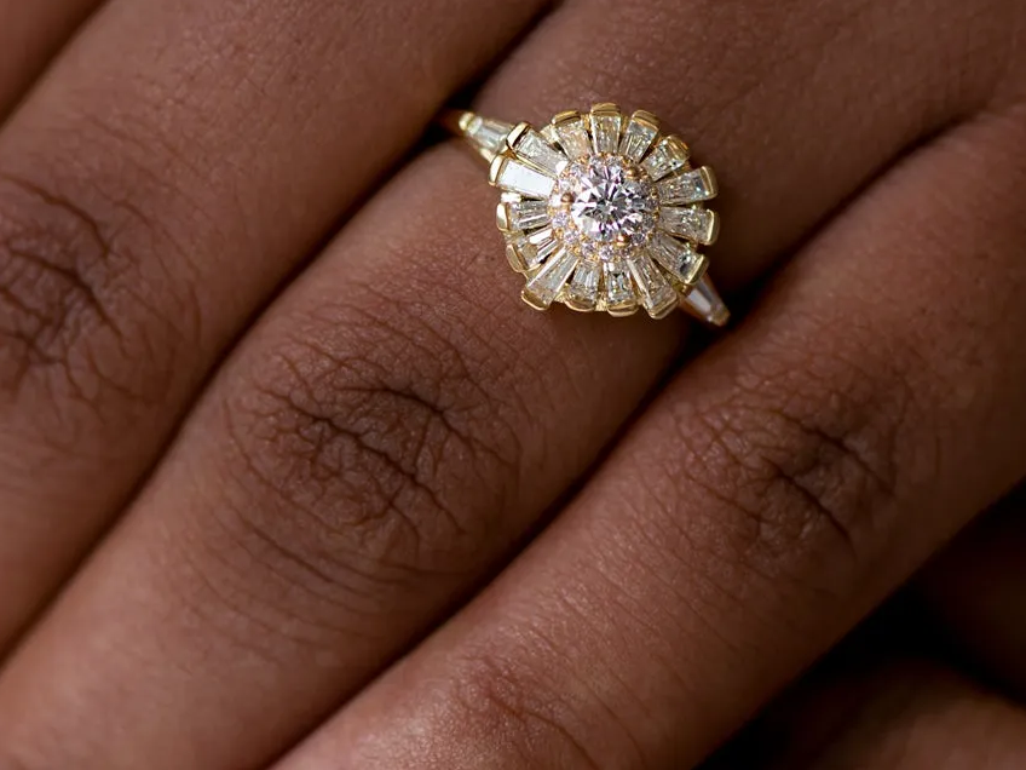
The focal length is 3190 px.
The z-distance from the camera to the gold ring at 601,212 is 0.17 m.
